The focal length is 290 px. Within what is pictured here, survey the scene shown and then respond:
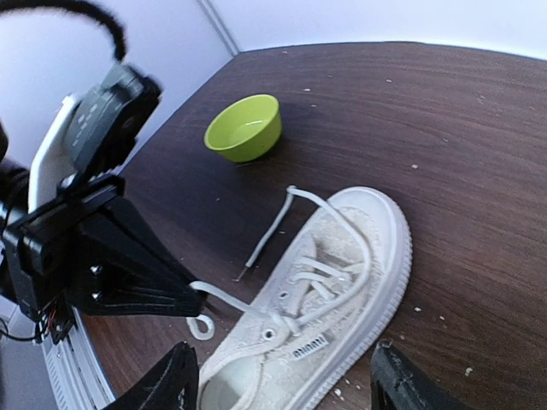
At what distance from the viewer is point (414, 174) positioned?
278mm

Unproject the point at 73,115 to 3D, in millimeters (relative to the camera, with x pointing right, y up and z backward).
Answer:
(-93, 40, -106)

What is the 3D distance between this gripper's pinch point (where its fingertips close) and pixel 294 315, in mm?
100

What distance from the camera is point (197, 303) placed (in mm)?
148

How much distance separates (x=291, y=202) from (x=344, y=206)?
0.343 ft

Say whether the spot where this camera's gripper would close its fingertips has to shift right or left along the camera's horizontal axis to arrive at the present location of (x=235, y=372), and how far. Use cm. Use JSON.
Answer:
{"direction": "left", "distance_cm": 3.0}

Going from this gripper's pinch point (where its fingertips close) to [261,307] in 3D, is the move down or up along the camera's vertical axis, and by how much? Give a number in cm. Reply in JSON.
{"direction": "down", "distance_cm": 2.0}

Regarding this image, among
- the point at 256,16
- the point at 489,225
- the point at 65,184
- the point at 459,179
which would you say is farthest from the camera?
the point at 256,16

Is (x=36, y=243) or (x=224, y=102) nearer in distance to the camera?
(x=36, y=243)

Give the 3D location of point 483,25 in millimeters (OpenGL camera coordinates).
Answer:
(342, 297, -334)

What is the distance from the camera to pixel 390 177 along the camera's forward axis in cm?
29.0

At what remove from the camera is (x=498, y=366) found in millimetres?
146

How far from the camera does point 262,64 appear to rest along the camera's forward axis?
61.3 cm

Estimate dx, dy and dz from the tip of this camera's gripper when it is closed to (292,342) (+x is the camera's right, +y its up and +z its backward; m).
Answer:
(0.008, -0.038, -0.084)

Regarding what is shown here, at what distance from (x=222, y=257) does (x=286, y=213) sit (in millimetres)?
89

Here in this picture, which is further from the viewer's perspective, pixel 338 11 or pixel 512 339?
pixel 338 11

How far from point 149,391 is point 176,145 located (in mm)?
539

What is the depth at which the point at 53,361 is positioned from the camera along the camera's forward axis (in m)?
0.333

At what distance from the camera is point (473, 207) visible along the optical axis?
228 mm

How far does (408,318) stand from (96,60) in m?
0.751

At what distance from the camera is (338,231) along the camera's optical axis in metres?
0.229

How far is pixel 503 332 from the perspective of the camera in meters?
0.158

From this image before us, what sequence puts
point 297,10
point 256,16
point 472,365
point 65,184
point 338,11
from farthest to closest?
point 256,16 > point 297,10 > point 338,11 > point 472,365 > point 65,184

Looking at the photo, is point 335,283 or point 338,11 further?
point 338,11

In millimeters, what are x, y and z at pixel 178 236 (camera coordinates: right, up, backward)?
(-136, -45, -380)

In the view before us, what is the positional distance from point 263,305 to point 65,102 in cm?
17.6

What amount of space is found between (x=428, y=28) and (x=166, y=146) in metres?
0.565
